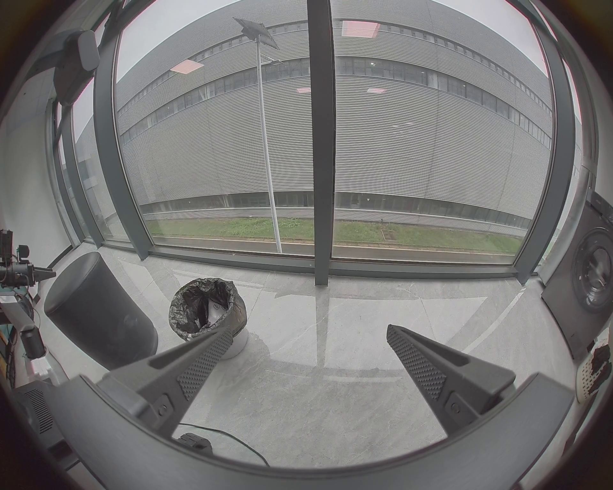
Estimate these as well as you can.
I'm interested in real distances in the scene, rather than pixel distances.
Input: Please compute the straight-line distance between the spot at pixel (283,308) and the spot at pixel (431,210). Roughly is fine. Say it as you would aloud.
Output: Eighty-two centimetres.
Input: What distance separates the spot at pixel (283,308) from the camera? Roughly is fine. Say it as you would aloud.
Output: Seventy centimetres.
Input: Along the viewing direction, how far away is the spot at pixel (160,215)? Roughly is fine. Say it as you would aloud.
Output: Ninety-seven centimetres.
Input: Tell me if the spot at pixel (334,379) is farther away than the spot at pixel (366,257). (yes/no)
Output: No.
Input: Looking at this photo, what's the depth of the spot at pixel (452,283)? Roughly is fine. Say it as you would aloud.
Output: Seventy-one centimetres.
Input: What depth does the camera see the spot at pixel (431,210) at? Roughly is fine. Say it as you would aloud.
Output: Sixty-six centimetres.
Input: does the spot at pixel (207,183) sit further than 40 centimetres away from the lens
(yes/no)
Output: Yes.
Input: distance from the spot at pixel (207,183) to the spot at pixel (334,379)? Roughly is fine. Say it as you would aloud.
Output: One hundred five centimetres.
